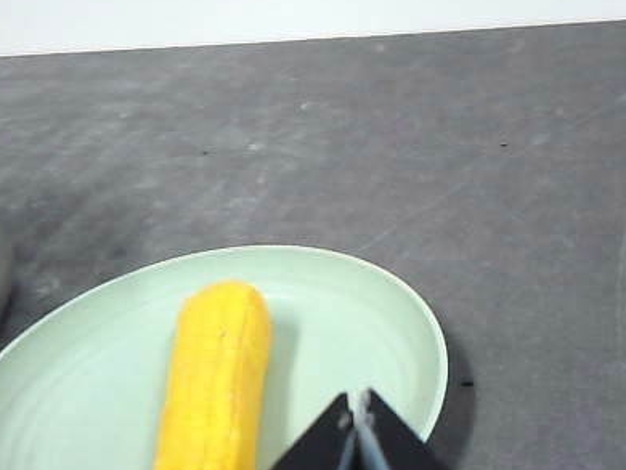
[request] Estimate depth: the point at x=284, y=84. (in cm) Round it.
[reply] 69 cm
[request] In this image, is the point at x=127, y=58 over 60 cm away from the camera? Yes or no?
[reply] Yes
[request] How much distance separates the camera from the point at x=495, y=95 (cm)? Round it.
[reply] 59 cm
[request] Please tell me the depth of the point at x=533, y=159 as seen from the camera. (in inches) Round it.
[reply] 19 in
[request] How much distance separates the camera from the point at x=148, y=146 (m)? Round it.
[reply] 0.60 m
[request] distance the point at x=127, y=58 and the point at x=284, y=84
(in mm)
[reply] 246 mm
